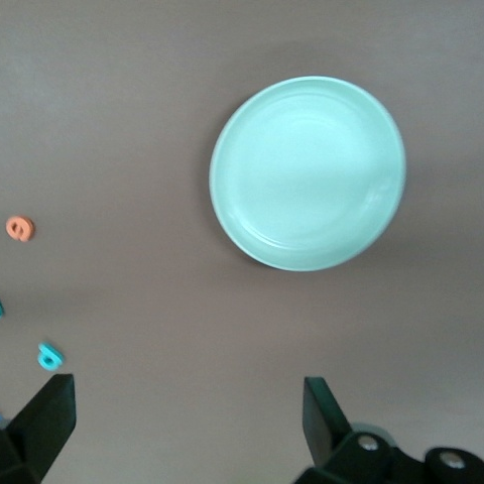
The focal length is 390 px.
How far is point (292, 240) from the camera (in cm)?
43.7
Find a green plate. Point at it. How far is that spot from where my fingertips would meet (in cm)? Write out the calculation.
Where the fingertips would meet: at (192, 385), depth ≈ 16.4 cm
Green plate: at (309, 170), depth ≈ 41.5 cm
Forward = object depth − fingertip depth = 41.5 − 16.4 = 25.1 cm
Right of the fingertips ≈ 10.7 cm
Down from the fingertips ≈ -13.7 cm
Total distance = √(forward² + right² + down²) = √(25.1² + 10.7² + (-13.7)²) = 30.5 cm
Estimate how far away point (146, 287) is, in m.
0.456
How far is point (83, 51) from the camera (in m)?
0.381
